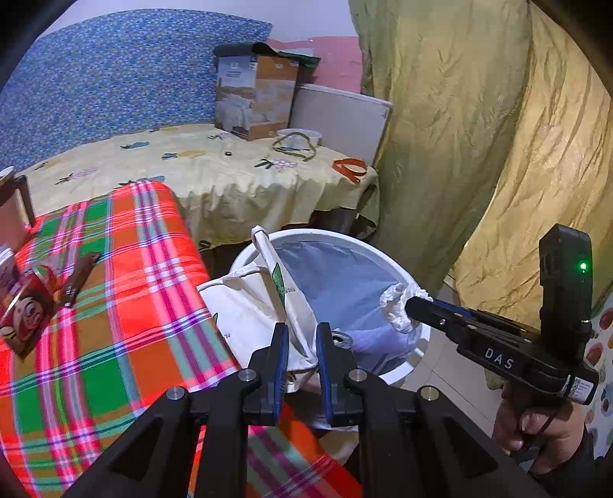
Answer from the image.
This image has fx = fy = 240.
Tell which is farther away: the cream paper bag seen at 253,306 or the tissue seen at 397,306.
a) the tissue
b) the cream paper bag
a

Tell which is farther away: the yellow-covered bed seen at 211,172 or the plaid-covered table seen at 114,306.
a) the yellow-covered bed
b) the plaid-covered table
a

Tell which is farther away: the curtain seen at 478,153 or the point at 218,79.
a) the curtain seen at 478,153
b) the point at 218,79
b

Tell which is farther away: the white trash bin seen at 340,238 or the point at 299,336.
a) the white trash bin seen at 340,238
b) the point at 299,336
a

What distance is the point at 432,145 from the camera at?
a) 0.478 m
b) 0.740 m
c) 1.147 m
b

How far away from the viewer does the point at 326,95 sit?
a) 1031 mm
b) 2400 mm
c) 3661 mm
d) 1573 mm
a

